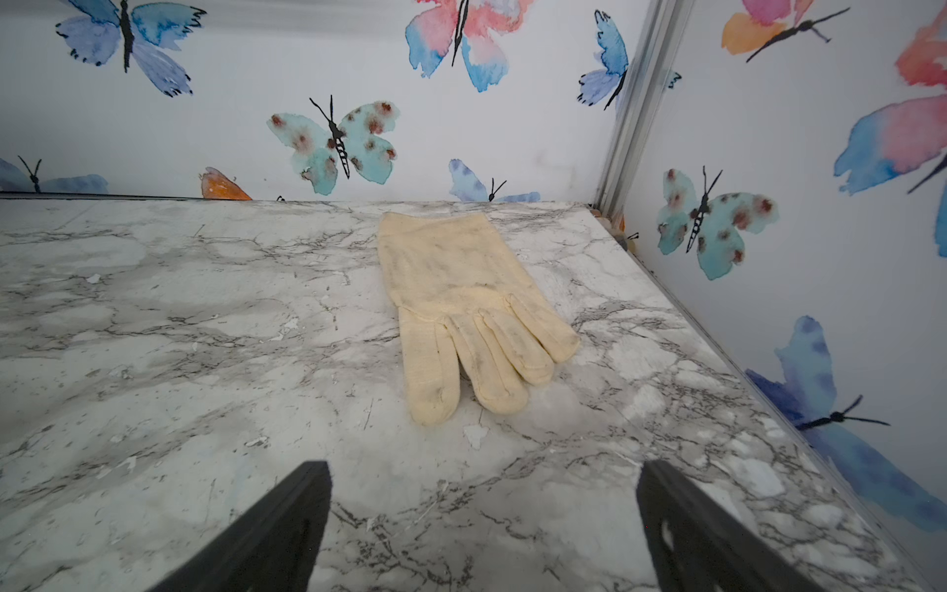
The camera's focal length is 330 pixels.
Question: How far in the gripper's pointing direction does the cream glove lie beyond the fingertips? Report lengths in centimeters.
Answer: I'd say 17.2 cm.

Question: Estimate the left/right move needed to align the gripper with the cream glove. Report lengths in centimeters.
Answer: Roughly 1.3 cm left for the cream glove.

